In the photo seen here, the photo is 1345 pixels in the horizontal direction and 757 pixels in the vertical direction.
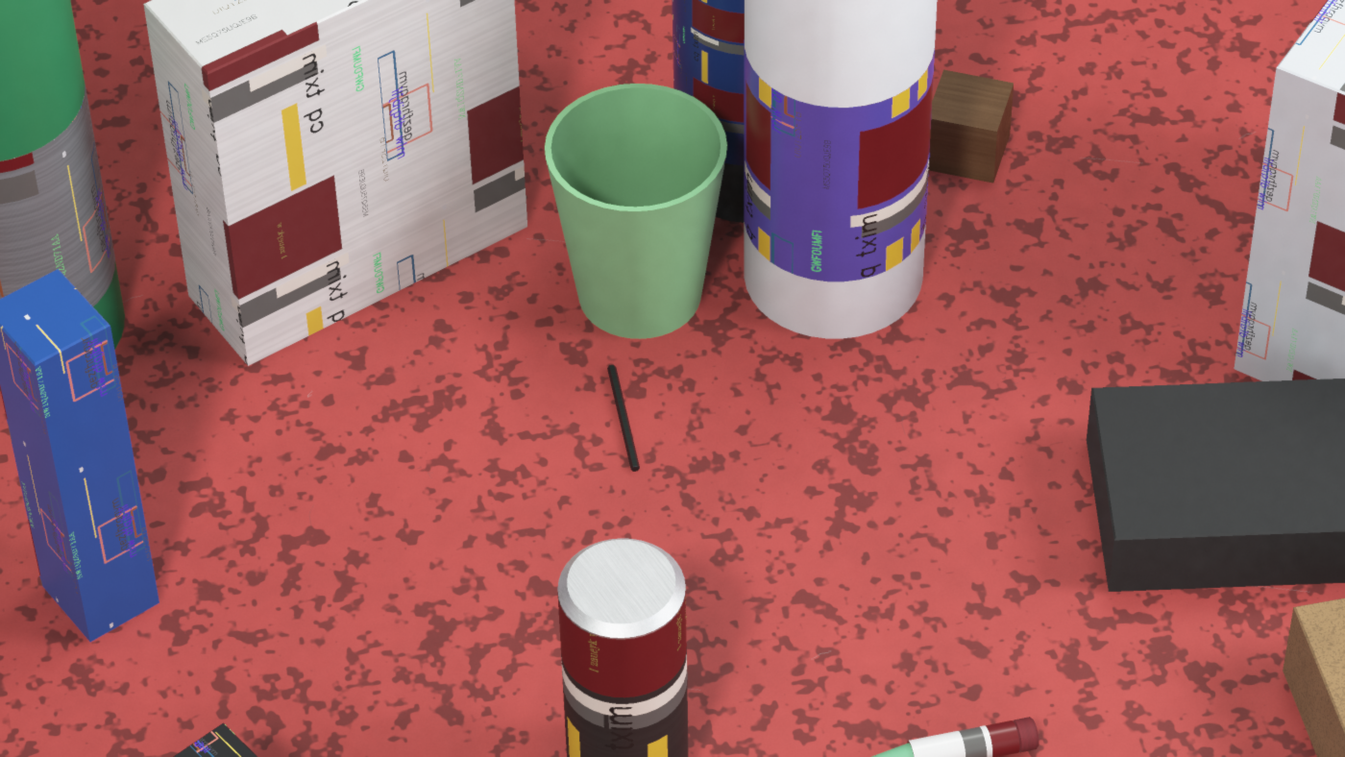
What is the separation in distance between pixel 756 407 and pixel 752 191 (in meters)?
0.103

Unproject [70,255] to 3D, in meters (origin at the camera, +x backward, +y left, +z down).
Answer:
(-1.806, 0.281, -0.058)

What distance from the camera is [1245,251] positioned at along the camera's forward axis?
1911 millimetres

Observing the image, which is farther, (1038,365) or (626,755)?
(1038,365)

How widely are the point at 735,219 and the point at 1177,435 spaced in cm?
27.1

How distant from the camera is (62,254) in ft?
5.910

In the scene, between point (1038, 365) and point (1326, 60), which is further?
point (1038, 365)

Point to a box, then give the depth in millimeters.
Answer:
(74, 455), 1668 millimeters

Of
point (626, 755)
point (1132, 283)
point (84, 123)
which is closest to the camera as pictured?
point (626, 755)

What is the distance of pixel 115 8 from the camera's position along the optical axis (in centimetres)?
204.0

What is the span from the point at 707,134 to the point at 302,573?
0.285 metres

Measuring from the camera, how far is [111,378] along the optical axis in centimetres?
165.3

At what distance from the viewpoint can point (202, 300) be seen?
6.176ft

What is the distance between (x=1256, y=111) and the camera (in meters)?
1.976

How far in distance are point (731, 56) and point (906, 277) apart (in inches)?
5.36

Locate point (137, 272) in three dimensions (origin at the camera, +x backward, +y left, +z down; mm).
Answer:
(-1911, 264, -52)

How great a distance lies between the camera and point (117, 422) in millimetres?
1672

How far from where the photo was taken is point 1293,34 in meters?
2.015
